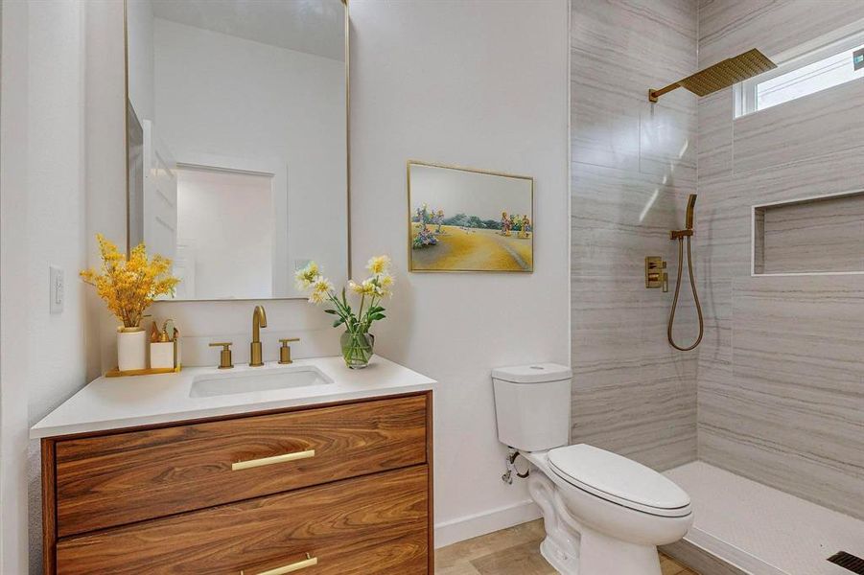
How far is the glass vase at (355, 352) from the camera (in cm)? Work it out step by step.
Endpoints: (357, 332), (357, 368)
Real size ≈ 12.5 cm
Size in pixels = 368 - 332 = 36 px
Focal length ≈ 430 px
Distance = focal length · real size / size in pixels = 430 · 12.5 / 36 = 149.3 cm
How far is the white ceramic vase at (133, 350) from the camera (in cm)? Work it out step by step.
Endpoints: (131, 327), (131, 371)
Real size ≈ 13.3 cm
Size in pixels = 371 - 327 = 44 px
Distance = focal length · real size / size in pixels = 430 · 13.3 / 44 = 130.0 cm
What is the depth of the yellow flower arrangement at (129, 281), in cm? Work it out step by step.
Endpoints: (96, 234), (158, 299)
Real size ≈ 26.5 cm
Size in pixels = √((158 - 96)² + (299 - 234)²) = 90 px
Distance = focal length · real size / size in pixels = 430 · 26.5 / 90 = 126.6 cm
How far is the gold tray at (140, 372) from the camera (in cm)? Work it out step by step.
Endpoints: (105, 372), (181, 371)
Real size ≈ 23.2 cm
Size in pixels = √((181 - 105)² + (372 - 371)²) = 76 px
Distance = focal length · real size / size in pixels = 430 · 23.2 / 76 = 131.3 cm
